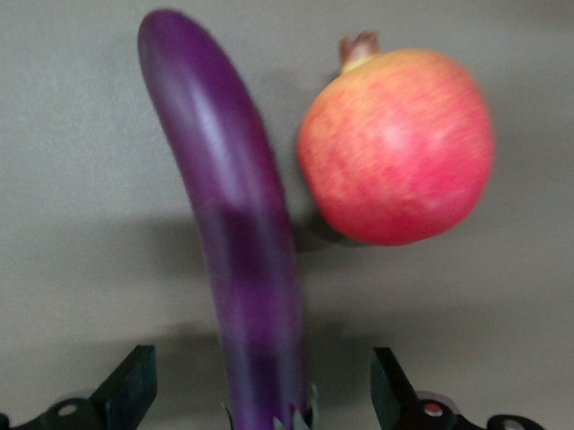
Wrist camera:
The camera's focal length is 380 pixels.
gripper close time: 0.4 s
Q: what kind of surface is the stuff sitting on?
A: It's all on a plain, smooth grey surface.
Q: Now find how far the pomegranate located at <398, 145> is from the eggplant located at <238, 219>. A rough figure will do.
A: 0.07 metres
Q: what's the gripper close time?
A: 0.4 s
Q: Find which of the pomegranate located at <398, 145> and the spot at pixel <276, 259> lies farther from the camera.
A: the spot at pixel <276, 259>
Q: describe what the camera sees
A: A long purple eggplant lies next to a reddish pomegranate, with dark gripper fingers showing at the bottom corners.
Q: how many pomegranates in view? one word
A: One
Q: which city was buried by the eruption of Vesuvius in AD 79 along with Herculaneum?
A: Pompeii
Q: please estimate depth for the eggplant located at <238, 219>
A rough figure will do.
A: 0.15 metres
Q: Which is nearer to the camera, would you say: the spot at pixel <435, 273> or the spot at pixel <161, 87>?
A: the spot at pixel <161, 87>
